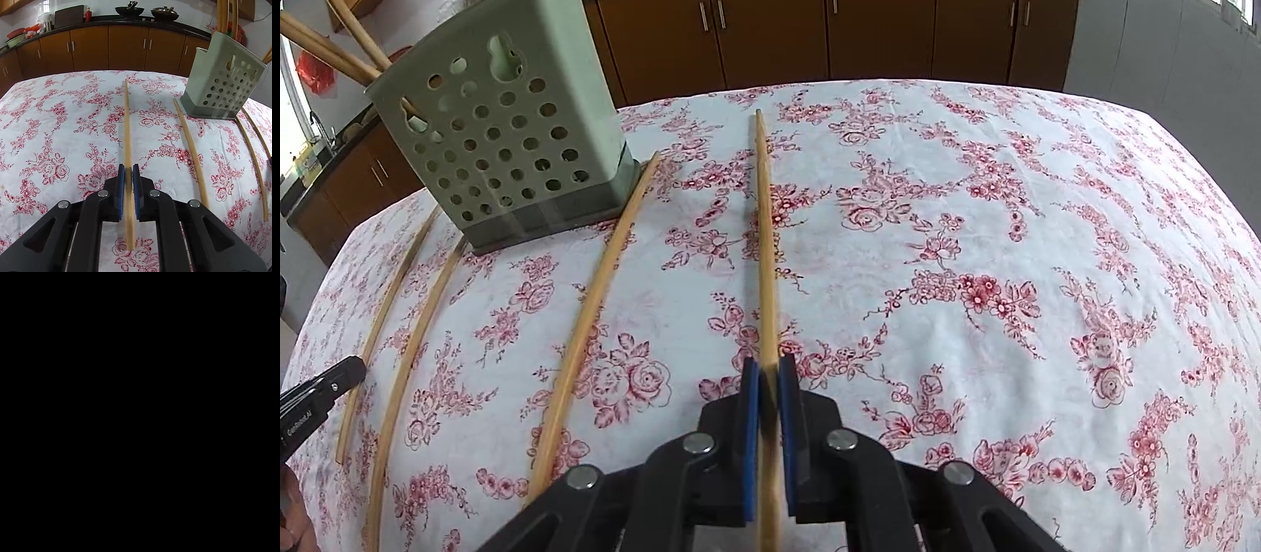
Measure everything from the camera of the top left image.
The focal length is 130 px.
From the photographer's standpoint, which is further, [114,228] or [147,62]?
[147,62]

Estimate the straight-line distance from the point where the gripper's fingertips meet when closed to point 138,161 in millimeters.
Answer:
13

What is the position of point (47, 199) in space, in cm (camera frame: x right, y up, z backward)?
(-8.4, -6.2, -9.2)

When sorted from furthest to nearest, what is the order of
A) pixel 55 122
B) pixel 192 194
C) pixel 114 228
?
pixel 55 122 > pixel 192 194 > pixel 114 228

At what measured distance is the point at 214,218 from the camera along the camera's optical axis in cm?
4.9

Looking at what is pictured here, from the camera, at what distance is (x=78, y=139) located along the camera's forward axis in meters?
0.142

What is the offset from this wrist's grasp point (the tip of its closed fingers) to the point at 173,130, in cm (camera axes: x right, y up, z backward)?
(5.8, 4.2, -3.7)

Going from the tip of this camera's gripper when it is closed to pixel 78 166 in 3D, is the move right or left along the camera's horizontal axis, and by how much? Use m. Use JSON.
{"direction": "left", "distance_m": 0.051}

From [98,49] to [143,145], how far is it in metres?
1.215

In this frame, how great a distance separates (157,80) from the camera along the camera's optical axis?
0.248 meters

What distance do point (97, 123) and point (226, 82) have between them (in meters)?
0.191

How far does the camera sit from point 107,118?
0.550 ft

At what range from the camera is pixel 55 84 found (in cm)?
21.7

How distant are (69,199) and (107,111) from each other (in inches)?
4.89

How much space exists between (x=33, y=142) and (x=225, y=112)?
30.3 cm

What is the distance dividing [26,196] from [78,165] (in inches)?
2.84

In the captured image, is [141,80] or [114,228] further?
[141,80]

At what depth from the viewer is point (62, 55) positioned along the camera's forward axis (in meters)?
0.949

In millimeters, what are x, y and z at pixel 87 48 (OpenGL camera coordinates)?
(-447, 824, -949)

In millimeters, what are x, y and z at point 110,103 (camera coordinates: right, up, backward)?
(-38, 49, -188)

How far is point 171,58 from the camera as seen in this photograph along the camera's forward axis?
109.1 cm

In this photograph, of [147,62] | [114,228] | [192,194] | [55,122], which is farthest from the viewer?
[147,62]

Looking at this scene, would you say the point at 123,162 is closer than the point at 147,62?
Yes

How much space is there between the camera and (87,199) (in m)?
0.065

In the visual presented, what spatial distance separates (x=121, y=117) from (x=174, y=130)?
0.073 meters

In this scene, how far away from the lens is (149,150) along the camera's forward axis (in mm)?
143

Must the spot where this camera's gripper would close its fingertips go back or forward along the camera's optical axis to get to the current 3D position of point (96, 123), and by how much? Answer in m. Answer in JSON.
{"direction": "forward", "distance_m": 0.030}
